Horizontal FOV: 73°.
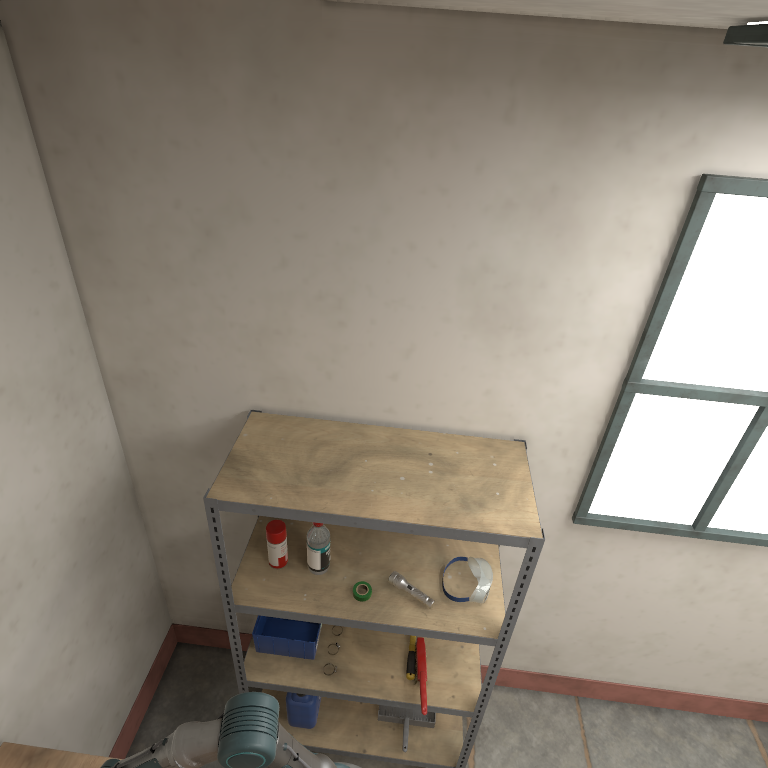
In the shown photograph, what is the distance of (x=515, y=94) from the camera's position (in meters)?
1.155

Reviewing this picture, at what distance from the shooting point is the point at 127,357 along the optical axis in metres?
1.658

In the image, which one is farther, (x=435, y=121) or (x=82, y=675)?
(x=82, y=675)

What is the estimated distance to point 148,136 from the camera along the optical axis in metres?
1.283

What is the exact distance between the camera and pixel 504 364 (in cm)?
153.2

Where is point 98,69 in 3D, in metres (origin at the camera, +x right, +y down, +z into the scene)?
(-0.668, -0.736, 1.213)

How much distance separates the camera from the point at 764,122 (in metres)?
1.137

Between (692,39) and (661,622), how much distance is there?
6.690ft

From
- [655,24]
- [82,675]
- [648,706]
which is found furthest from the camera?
[648,706]

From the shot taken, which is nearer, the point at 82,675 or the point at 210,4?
the point at 210,4

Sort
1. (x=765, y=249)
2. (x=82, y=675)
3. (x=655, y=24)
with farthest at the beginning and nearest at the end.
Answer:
(x=82, y=675) → (x=765, y=249) → (x=655, y=24)

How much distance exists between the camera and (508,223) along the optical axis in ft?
4.297

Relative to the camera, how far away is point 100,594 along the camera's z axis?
72.54 inches

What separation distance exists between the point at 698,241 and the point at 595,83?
0.463 metres

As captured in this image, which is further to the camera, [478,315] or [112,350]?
[112,350]

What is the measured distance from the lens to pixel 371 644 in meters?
2.032

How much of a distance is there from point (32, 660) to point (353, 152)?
1693 millimetres

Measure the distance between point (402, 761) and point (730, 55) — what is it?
8.354ft

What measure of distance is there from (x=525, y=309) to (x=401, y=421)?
53.3 centimetres

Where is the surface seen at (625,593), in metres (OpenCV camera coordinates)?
(0.948, 0.823, 2.036)

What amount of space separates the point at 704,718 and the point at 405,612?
1822 mm

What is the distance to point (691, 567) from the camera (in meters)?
1.919

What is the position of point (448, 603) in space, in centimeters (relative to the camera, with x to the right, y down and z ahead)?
(20.9, 71.2, 168.3)
